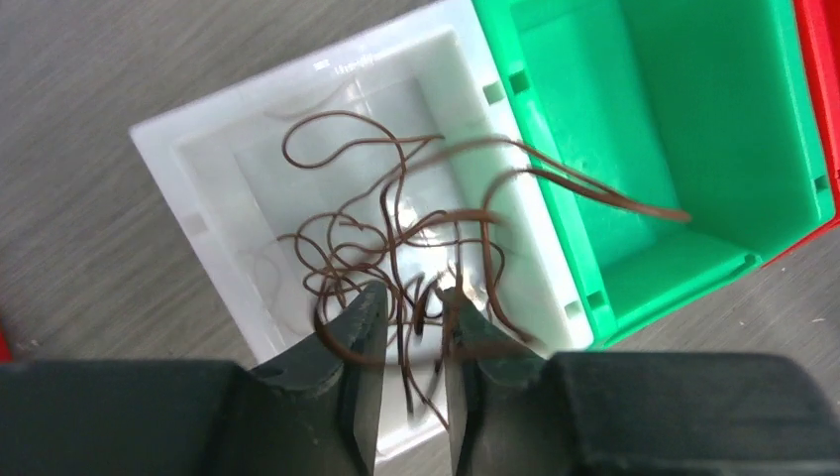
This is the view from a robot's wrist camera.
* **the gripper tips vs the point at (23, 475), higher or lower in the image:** higher
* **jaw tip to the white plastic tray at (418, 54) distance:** 82mm
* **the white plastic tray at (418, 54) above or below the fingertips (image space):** above
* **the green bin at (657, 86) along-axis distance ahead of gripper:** 127mm
